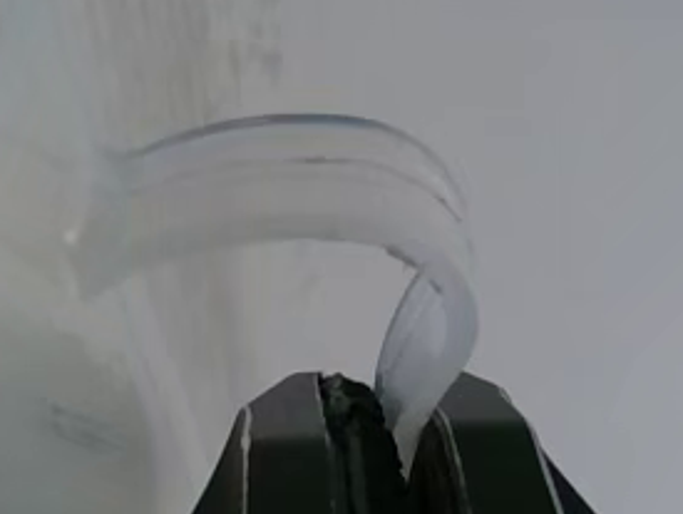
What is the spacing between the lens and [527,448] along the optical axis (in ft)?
0.239

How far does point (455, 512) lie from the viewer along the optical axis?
6.8 cm

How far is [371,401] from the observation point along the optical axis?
86 millimetres

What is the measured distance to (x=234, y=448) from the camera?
0.076 meters
